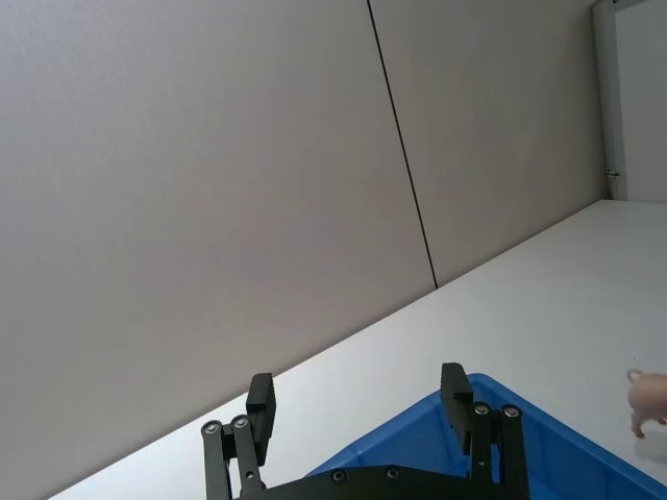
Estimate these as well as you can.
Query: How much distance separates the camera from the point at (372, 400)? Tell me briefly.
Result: Maybe 0.456 metres.
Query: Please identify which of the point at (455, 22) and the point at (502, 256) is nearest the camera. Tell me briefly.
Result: The point at (455, 22).
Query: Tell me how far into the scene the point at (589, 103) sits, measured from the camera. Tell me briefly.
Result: 0.760 metres or so.
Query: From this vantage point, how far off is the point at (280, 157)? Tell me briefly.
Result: It's 0.522 metres away.
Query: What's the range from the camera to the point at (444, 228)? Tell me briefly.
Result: About 0.660 metres.
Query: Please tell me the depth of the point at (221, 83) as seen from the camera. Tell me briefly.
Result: 0.478 metres, roughly.
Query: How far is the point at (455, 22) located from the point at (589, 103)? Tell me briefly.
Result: Straight line: 0.342 metres.
